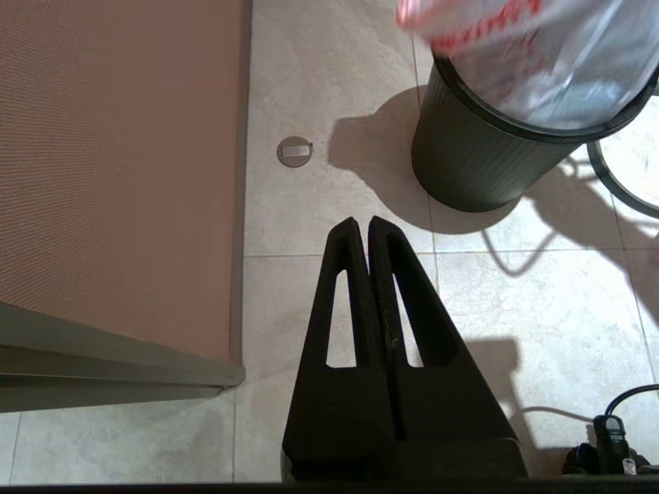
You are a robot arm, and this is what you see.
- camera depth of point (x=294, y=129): 818 millimetres
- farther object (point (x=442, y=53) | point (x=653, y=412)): Point (x=653, y=412)
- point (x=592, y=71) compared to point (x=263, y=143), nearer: Point (x=592, y=71)
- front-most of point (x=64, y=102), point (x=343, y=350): Point (x=64, y=102)
